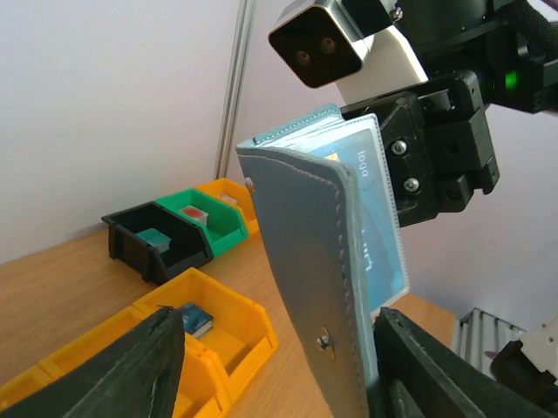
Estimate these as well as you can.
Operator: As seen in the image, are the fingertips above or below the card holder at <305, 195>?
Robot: Below
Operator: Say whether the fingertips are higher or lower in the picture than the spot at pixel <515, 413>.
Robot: Higher
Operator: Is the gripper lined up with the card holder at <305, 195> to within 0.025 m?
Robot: No
